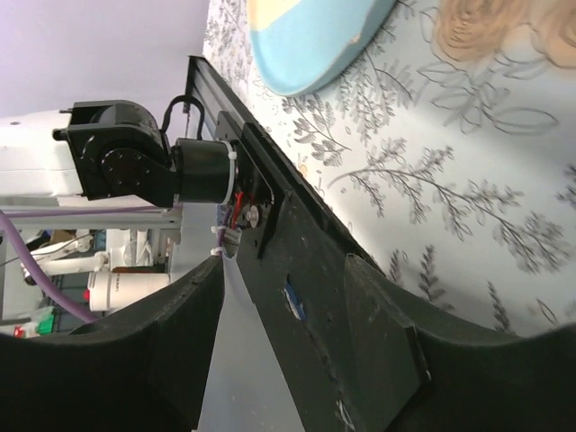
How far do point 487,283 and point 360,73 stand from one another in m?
0.12

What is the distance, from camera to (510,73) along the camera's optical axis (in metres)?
0.12

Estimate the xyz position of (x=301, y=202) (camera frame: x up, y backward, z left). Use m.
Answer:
(0.013, -0.257, -0.009)

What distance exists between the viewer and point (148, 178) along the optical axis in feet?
0.97

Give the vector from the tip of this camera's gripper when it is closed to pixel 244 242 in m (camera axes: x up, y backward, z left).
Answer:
(-0.003, -0.200, 0.042)

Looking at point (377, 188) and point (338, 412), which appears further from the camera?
point (338, 412)

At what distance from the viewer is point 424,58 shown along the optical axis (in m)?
0.15

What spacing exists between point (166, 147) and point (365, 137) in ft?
0.70

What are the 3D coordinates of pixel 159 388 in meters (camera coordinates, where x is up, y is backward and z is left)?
(-0.036, -0.076, 0.028)

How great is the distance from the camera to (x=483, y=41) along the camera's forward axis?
12.5 cm

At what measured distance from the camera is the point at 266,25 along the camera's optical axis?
0.30 meters

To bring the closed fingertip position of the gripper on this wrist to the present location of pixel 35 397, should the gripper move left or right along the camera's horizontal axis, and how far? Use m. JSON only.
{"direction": "left", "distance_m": 0.030}

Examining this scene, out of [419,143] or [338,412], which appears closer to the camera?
[419,143]

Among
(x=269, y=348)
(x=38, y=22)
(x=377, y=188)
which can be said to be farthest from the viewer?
(x=38, y=22)

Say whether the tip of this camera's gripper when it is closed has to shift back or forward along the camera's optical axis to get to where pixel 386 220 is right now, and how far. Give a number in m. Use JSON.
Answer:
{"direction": "forward", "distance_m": 0.020}

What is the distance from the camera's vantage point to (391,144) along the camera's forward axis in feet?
0.55

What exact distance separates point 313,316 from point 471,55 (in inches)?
6.69

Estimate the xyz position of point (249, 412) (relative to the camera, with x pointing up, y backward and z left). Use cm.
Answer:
(-18.4, -33.6, 3.7)

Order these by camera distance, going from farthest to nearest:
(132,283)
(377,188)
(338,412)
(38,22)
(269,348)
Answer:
(132,283), (38,22), (269,348), (338,412), (377,188)

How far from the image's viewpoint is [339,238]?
212 mm

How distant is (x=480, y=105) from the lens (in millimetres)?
126

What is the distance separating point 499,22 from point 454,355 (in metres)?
0.12

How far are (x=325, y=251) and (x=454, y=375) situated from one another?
17.2cm

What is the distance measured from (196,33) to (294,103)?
388mm

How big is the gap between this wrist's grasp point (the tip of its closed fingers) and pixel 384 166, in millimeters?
70

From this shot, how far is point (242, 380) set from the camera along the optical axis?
0.36m

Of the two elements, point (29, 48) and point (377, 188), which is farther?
point (29, 48)
